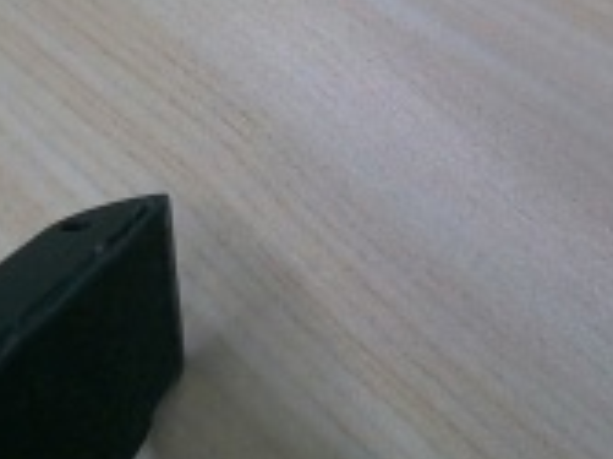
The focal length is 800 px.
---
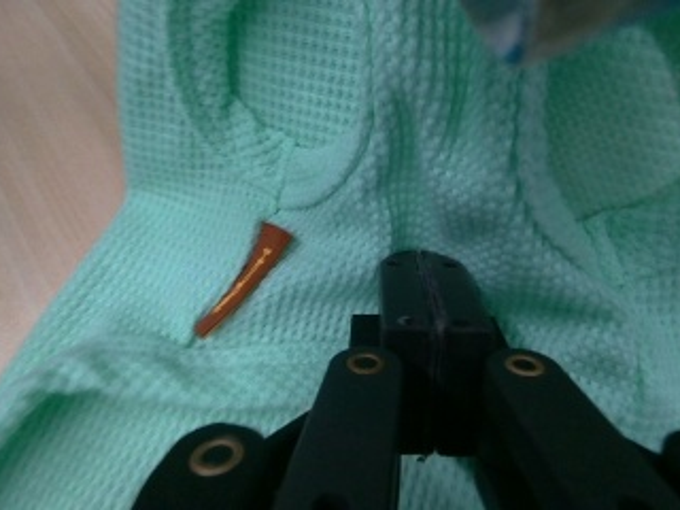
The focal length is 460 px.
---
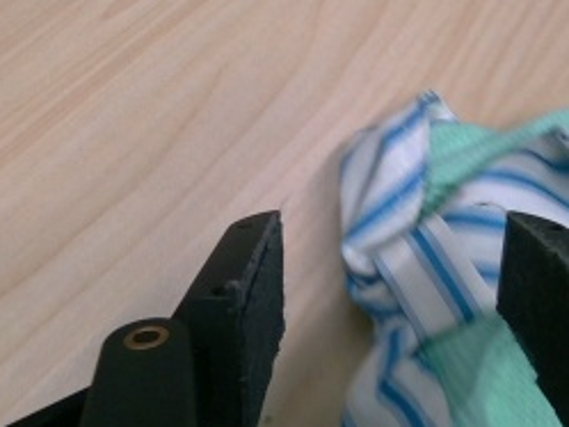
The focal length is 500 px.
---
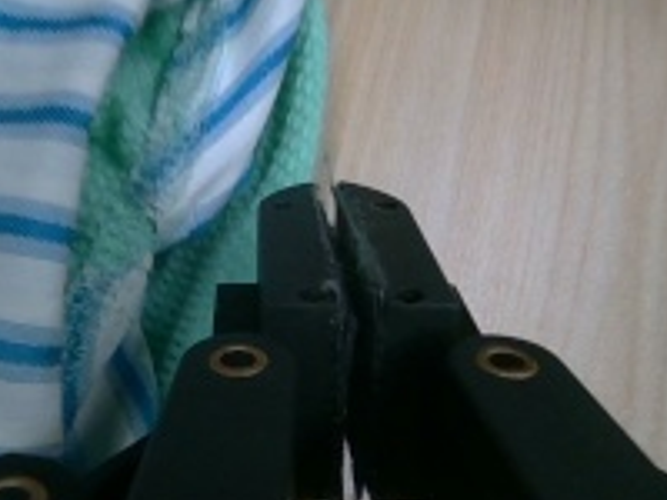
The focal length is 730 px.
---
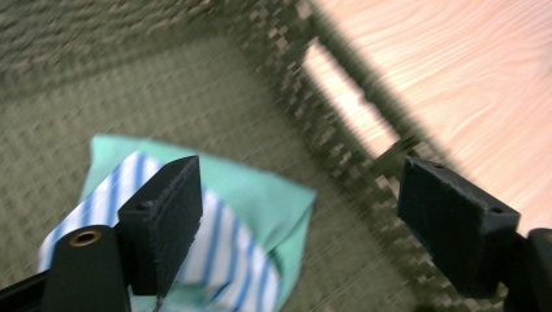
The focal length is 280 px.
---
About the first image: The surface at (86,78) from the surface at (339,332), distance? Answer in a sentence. The segment joining the surface at (86,78) and the surface at (339,332) has a length of 0.055 m.
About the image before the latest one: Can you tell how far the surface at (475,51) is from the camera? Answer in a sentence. The range from the camera to the surface at (475,51) is 0.152 m.
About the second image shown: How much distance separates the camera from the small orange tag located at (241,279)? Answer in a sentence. The depth of the small orange tag located at (241,279) is 0.099 m.
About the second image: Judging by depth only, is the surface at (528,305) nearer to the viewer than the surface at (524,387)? No.
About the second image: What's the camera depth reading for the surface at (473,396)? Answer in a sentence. The range from the camera to the surface at (473,396) is 0.070 m.
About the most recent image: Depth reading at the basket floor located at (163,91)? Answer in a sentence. From the lens, the basket floor located at (163,91) is about 0.251 m away.
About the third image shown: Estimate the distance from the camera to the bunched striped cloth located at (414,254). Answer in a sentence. The bunched striped cloth located at (414,254) lies at roughly 0.124 m from the camera.
